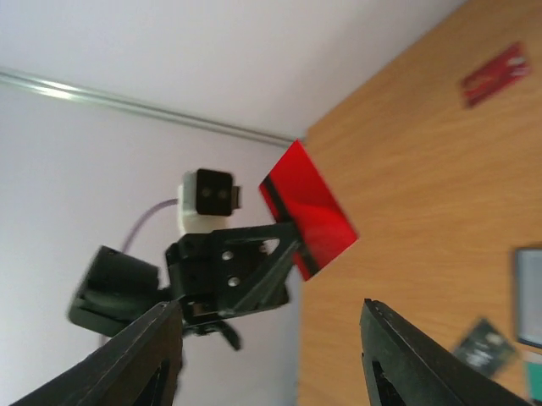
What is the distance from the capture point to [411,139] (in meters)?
0.560

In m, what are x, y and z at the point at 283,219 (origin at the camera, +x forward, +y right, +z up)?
(0.232, 0.010, -0.013)

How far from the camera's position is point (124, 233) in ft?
2.499

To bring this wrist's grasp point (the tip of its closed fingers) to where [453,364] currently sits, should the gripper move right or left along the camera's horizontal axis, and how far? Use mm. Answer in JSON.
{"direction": "right", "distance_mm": 32}

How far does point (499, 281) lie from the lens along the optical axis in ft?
1.302

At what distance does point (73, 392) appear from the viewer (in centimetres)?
5.3

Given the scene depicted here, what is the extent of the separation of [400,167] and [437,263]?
179 mm

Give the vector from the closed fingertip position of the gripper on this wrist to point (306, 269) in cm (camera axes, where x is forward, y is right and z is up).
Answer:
(12.1, 2.4, -1.1)

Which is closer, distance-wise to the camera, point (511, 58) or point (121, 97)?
point (511, 58)

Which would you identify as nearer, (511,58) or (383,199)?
(511,58)

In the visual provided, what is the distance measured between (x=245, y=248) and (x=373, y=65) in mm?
560

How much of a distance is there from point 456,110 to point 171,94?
608mm

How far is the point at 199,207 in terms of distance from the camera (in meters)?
0.283

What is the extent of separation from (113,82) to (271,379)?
81.1 centimetres

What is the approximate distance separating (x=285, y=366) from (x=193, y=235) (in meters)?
0.727

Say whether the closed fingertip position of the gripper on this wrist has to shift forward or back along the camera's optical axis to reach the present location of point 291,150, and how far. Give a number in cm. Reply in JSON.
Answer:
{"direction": "forward", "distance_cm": 13.6}

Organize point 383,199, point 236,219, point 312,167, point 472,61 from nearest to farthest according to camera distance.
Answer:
point 312,167 → point 472,61 → point 383,199 → point 236,219

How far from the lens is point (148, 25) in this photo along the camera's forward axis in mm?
581

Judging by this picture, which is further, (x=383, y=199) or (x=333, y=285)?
(x=333, y=285)

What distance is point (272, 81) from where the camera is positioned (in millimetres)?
730

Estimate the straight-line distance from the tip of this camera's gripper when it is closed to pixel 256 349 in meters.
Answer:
0.812

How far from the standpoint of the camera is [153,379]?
0.081 m

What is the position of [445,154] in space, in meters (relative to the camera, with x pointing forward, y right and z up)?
(0.493, 0.264, 0.069)

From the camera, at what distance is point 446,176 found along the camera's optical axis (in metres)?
0.486

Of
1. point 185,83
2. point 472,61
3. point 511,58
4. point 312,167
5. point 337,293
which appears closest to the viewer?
point 312,167

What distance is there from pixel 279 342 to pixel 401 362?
0.857 m

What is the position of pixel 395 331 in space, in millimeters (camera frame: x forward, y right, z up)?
(73, 28, -29)
